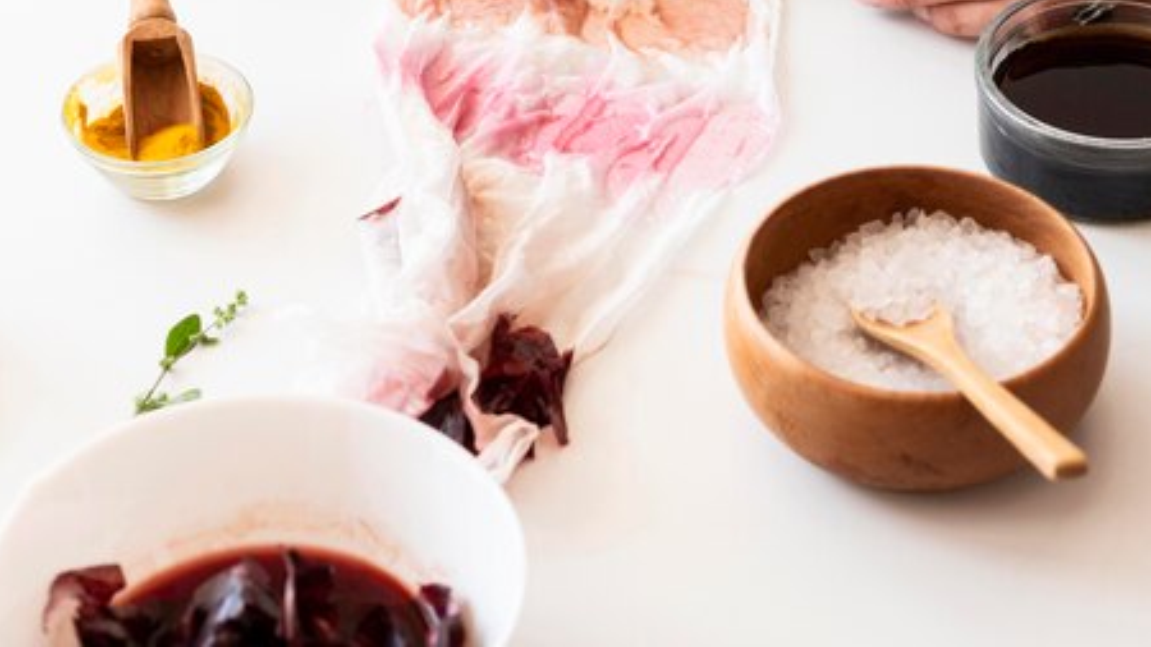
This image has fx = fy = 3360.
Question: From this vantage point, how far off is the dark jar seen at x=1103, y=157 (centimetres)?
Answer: 112.8

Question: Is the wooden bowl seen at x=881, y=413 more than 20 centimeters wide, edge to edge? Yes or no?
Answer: No

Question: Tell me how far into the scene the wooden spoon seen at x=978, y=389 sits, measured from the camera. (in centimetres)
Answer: 99.8

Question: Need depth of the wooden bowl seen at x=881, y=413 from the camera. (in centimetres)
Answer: 100.6

